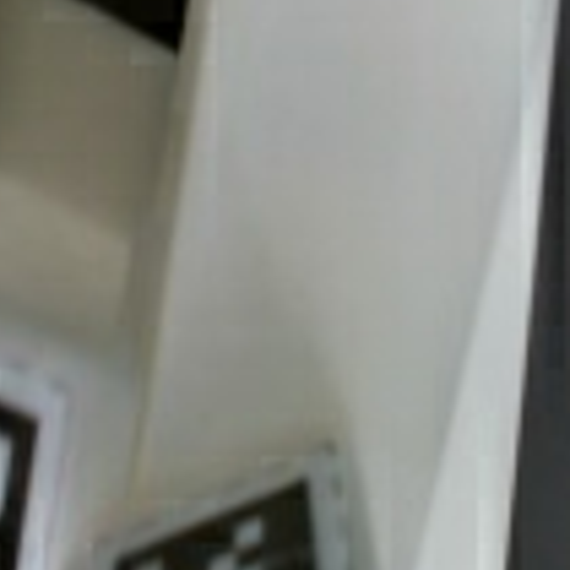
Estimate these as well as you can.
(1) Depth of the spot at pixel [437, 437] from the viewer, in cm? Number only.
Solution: 8.5
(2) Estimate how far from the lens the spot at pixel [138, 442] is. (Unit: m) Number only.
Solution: 0.085
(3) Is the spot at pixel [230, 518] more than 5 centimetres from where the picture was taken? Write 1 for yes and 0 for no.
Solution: 1
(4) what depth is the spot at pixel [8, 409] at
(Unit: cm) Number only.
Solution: 8.3
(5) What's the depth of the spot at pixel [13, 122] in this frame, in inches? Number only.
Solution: 6.6
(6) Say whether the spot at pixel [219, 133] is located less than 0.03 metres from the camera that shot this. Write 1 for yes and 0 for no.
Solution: 0
